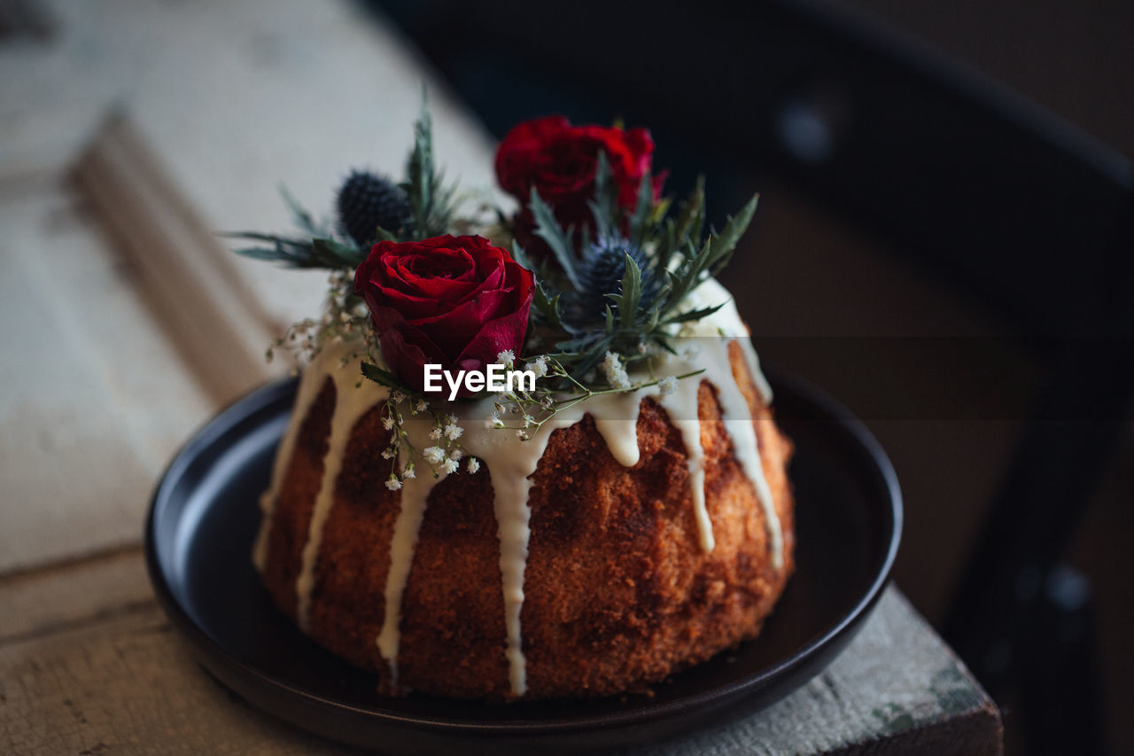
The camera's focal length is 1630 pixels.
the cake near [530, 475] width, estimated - 19.4 centimetres
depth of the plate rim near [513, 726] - 52.9 centimetres
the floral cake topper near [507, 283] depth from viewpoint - 52.1 centimetres
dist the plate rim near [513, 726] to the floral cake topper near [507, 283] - 14.4 centimetres
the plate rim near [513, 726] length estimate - 25.4 centimetres
